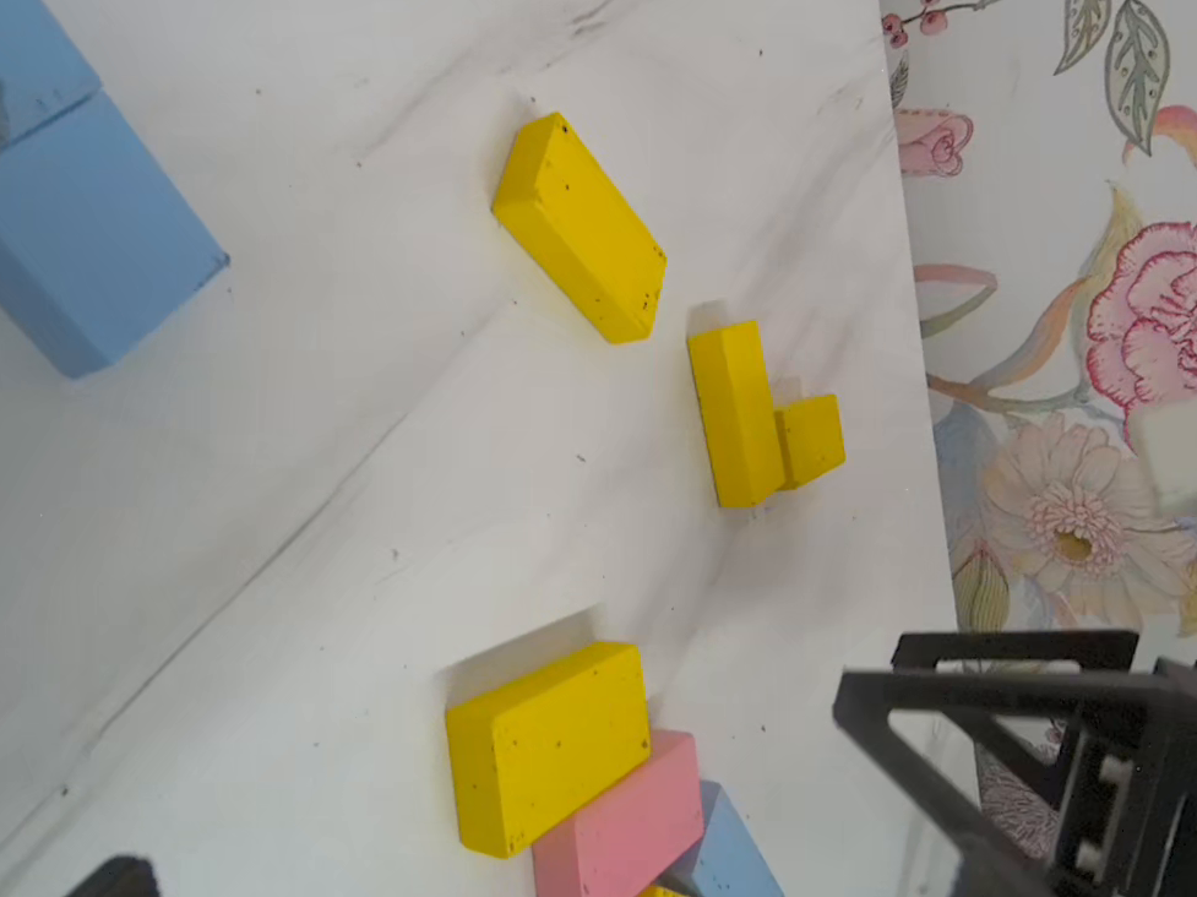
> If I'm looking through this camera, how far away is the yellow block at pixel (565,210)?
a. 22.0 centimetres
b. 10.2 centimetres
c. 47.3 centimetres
a
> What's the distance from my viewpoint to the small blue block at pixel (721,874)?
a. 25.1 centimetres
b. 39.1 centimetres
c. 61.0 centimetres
a
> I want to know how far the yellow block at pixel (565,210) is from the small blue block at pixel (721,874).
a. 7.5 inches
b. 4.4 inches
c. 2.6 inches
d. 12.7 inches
a
